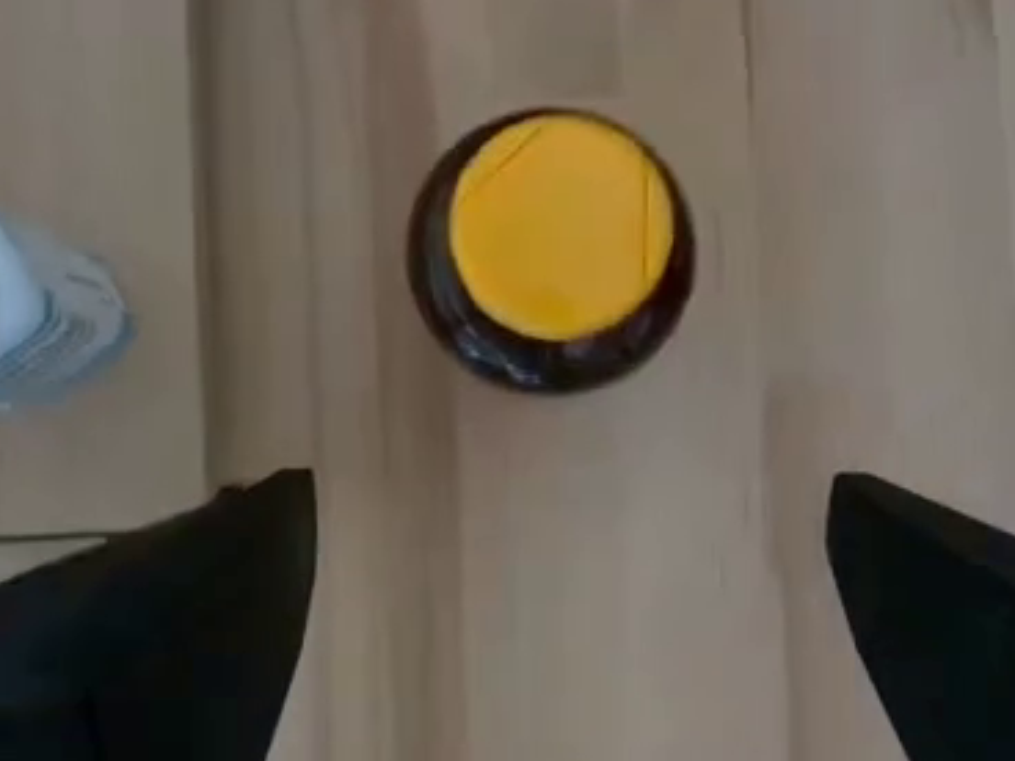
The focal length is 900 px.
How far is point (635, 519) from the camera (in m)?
0.317
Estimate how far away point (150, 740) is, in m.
0.065
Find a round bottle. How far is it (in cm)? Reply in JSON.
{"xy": [547, 221], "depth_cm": 18.5}
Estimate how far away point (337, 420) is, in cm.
31.8
